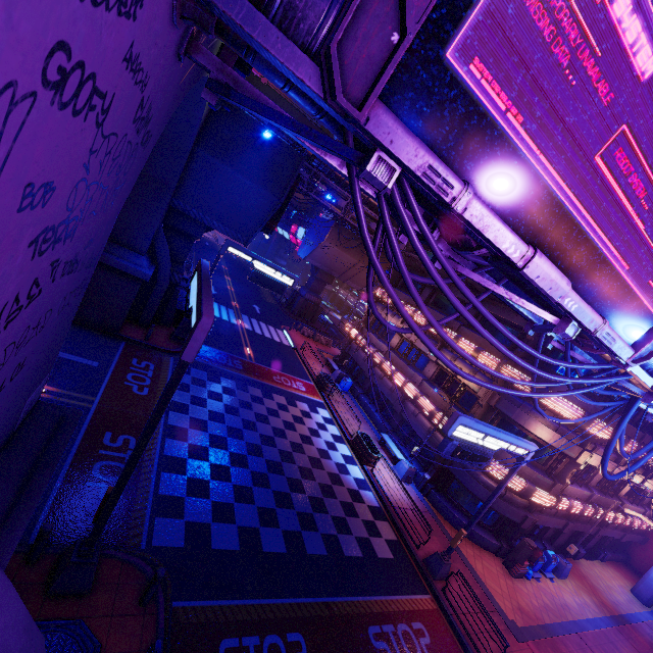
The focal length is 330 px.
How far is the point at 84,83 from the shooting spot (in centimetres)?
214

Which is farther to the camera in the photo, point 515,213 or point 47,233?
point 515,213

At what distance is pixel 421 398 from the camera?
22.1 meters

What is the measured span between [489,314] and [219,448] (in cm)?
1280

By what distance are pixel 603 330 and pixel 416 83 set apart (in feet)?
15.5

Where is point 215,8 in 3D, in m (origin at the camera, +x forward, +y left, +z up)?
(2.80, 0.95, 2.72)

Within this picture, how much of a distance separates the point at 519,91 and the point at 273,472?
1548cm

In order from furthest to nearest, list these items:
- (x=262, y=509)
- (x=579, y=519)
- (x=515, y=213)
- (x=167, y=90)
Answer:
(x=579, y=519) → (x=262, y=509) → (x=167, y=90) → (x=515, y=213)

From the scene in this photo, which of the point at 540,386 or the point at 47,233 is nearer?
the point at 47,233

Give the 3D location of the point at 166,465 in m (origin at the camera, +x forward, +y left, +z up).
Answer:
(12.19, 5.96, -5.20)

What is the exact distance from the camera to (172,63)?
13.9ft

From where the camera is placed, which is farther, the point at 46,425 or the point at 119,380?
the point at 119,380

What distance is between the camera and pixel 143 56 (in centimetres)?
301

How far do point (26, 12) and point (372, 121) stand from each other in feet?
7.37

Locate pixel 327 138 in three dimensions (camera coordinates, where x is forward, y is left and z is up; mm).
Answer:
(3959, -6, 2283)

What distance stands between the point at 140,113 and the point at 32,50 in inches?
107

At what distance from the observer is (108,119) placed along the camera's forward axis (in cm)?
289

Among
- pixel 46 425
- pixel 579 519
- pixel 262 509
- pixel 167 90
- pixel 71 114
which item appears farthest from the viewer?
pixel 579 519

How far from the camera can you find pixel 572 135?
137 inches

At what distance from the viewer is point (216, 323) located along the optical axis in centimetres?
2775

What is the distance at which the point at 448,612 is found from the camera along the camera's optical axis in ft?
42.3

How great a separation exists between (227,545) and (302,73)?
12566 millimetres

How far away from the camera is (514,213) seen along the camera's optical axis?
150 inches
